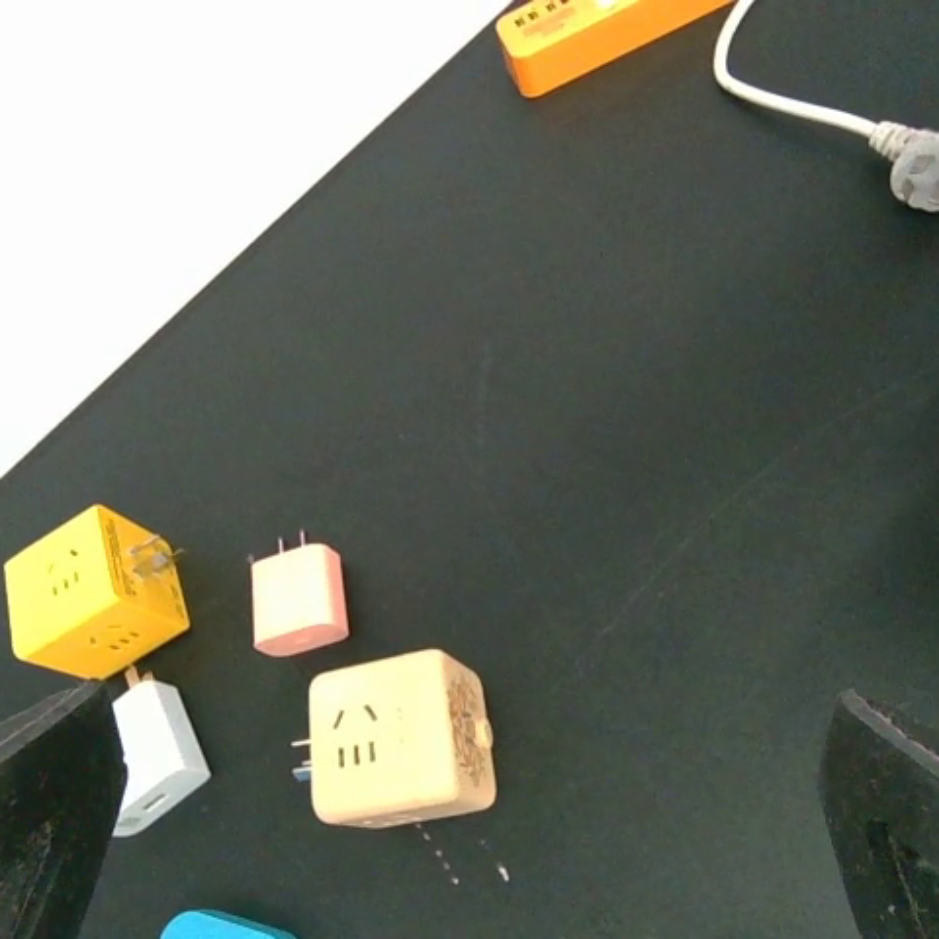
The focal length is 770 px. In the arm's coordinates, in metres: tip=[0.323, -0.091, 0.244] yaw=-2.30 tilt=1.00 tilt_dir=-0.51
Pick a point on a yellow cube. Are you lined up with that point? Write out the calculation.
Yellow cube: pixel (96, 587)
Going straight down, the gripper lands at: (674, 854)
Offset right in the image ~ -0.247 m
Offset up in the image ~ 0.112 m
Image right, in the arm's axes = (cos(yaw), sin(yaw)) = (cos(-2.30), sin(-2.30)) = (-0.666, -0.746)
Image up, in the arm's axes = (-sin(yaw), cos(yaw)) = (0.746, -0.666)
Move = offset right * image right + offset up * image up = -0.247 * (-0.666, -0.746) + 0.112 * (0.746, -0.666) = (0.248, 0.110) m
Target = tip + move = (0.323, -0.091) + (0.248, 0.110) = (0.571, 0.019) m
Length of the move = sqrt(0.248**2 + 0.110**2) = 0.271 m
Lined up (within 0.02 m)? 0.271 >= 0.02, so no
